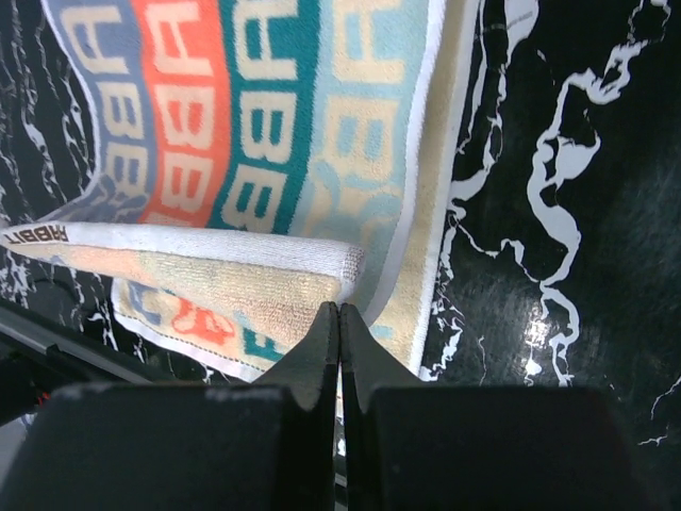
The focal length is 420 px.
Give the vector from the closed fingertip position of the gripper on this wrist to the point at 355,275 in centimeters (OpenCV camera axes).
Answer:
(0.6, -1.4, 0.4)

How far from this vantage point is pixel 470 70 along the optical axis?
180mm

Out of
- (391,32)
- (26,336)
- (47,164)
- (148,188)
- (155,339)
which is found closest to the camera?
(391,32)

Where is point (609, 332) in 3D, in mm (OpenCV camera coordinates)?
(116, 32, 181)

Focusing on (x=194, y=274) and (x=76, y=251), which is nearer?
(x=194, y=274)

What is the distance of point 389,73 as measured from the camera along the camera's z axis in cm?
18.6

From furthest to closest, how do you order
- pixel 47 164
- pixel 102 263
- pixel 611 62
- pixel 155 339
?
pixel 47 164 → pixel 155 339 → pixel 102 263 → pixel 611 62

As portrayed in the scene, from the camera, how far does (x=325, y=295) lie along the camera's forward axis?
15.6 cm

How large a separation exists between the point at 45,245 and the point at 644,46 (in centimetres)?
30.4

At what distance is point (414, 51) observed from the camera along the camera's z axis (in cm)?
18.1

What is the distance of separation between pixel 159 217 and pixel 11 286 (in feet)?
0.934

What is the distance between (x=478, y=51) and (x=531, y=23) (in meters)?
0.022

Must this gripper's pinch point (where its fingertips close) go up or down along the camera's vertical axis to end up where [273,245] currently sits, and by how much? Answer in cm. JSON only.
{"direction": "up", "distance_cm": 2.5}

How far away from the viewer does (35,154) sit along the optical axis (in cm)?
34.5

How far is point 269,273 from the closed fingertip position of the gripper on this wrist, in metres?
0.036

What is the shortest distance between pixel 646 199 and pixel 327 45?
15.2cm

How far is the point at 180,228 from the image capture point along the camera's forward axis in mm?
194

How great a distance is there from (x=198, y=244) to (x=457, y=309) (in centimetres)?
12.8

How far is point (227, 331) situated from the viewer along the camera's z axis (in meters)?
0.283

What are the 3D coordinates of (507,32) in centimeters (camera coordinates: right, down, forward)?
(6.7, -9.4, 17.0)

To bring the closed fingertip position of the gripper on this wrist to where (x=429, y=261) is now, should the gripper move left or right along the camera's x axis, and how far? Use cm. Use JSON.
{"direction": "right", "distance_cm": 4.4}

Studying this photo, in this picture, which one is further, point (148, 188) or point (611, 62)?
point (148, 188)

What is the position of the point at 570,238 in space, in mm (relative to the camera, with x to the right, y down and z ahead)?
(98, -9, 179)

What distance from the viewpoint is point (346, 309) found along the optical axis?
0.449 feet

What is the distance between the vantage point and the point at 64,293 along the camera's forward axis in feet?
1.245

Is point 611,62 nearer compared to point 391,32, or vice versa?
point 611,62

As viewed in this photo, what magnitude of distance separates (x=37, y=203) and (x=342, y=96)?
317 mm
